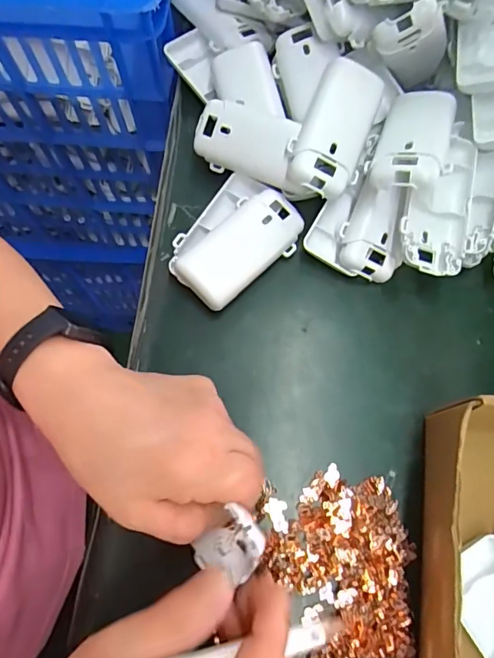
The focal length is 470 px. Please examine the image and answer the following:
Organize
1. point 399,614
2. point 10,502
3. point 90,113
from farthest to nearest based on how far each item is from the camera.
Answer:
point 90,113 → point 10,502 → point 399,614

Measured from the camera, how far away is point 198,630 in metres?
0.197

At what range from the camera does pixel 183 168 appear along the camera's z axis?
14.07 inches

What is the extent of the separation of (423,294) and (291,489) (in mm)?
162

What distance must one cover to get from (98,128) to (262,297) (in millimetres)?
276

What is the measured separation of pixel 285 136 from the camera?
1.027 ft

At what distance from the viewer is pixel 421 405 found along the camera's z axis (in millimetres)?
304

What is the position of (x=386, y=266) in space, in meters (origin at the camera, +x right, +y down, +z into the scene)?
(0.096, -0.043, 0.320)

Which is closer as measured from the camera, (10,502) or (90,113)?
(10,502)

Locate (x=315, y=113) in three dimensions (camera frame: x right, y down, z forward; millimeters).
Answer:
(46, -144, 309)

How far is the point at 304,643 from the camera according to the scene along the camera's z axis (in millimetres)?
211

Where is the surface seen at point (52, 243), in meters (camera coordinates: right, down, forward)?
(-0.289, -0.127, 0.692)

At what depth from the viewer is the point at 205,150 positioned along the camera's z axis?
339mm

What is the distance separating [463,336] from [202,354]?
0.179m

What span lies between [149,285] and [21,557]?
0.214 metres

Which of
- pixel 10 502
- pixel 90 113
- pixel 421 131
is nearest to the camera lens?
pixel 421 131

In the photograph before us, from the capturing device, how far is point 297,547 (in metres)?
0.275

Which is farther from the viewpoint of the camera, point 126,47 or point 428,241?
point 126,47

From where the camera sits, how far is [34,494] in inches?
14.06

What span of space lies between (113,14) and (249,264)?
0.659 ft

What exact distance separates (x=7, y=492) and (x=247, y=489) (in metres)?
0.196

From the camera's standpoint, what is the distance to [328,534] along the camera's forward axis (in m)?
0.277

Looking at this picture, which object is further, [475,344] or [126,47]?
[126,47]
